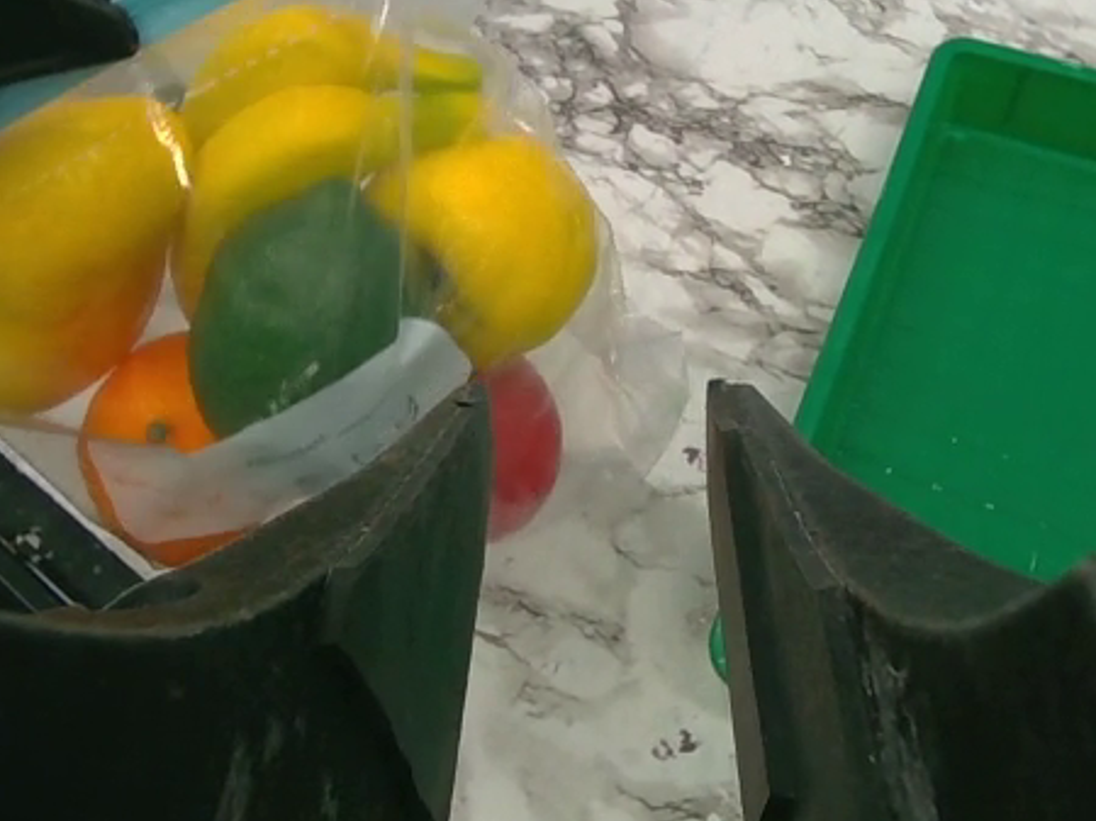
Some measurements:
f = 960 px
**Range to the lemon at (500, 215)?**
Approximately 0.257 meters.

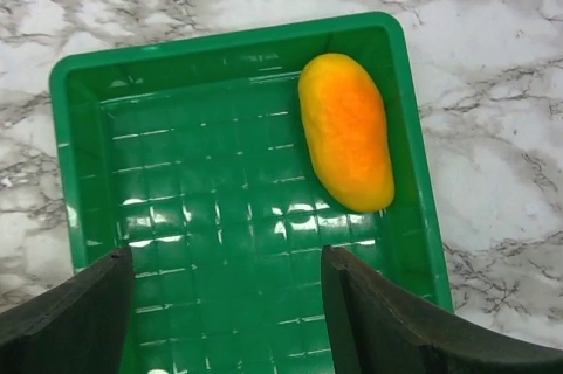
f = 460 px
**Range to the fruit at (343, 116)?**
Approximately 0.318 meters.

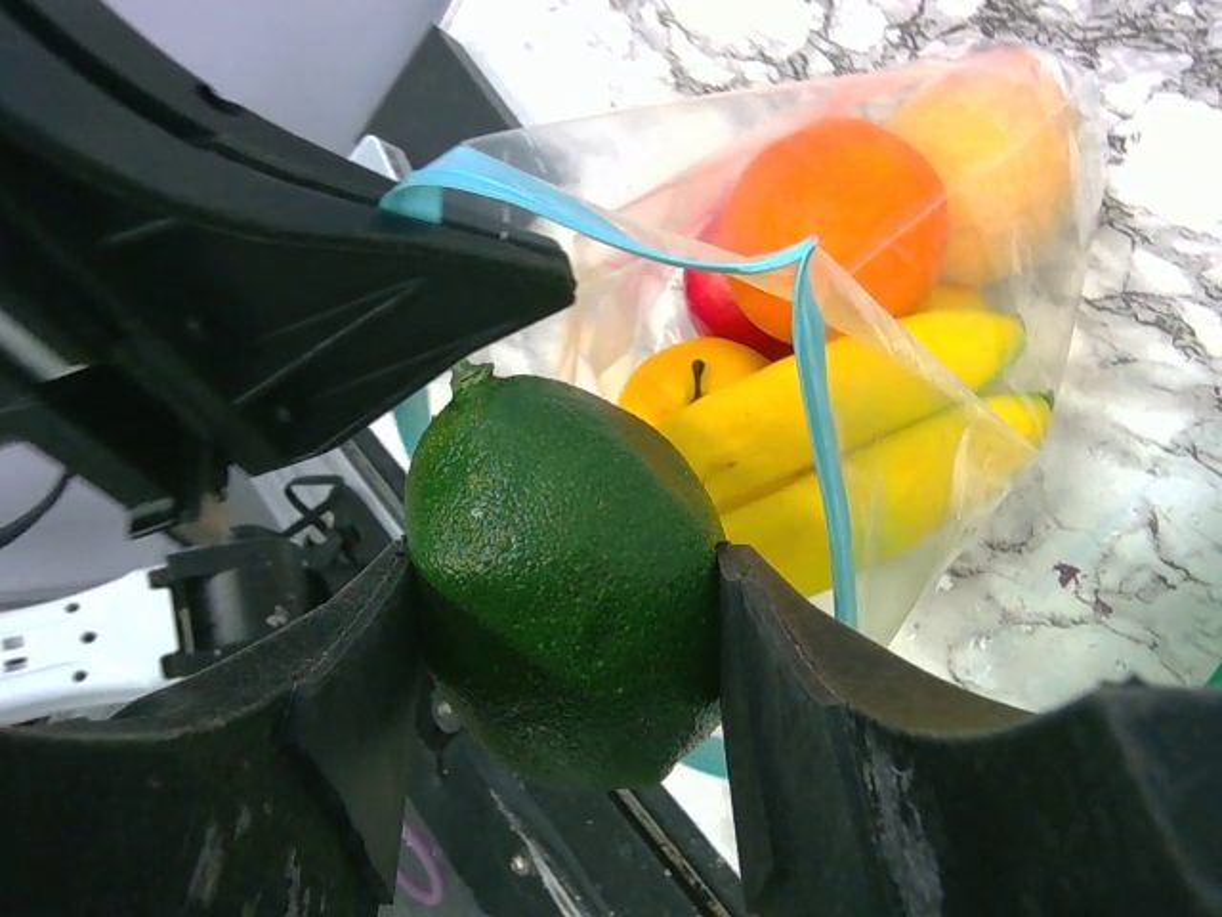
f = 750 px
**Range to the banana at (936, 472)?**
Approximately 0.223 meters.

